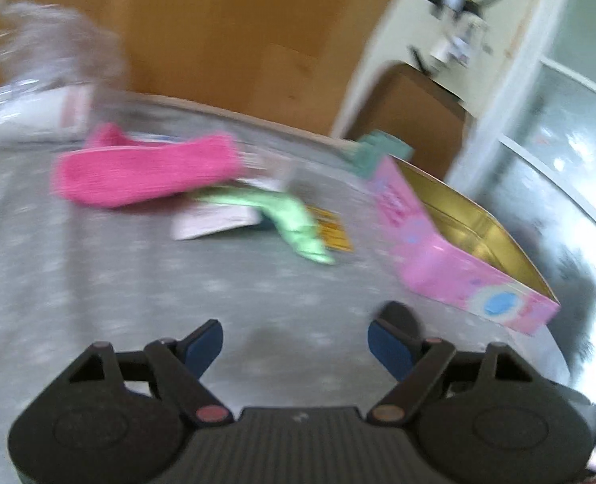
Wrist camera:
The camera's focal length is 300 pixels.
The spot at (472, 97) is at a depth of 572 mm.
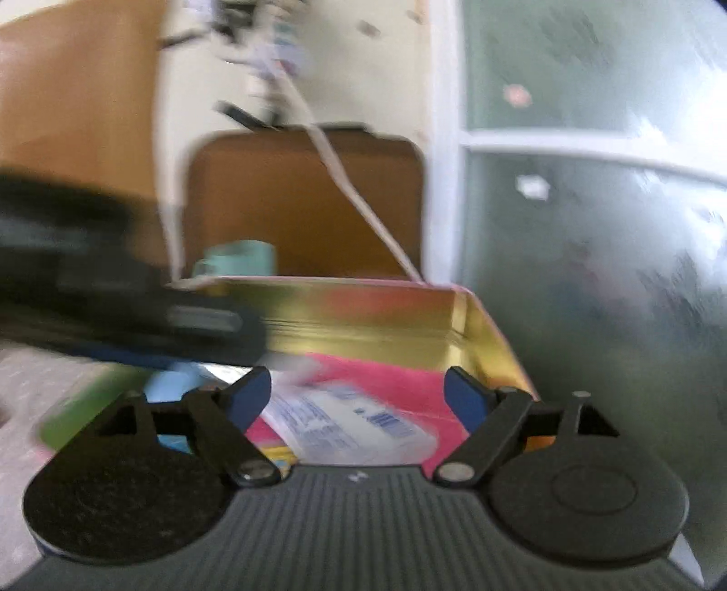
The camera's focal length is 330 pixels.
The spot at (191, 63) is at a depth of 356 mm.
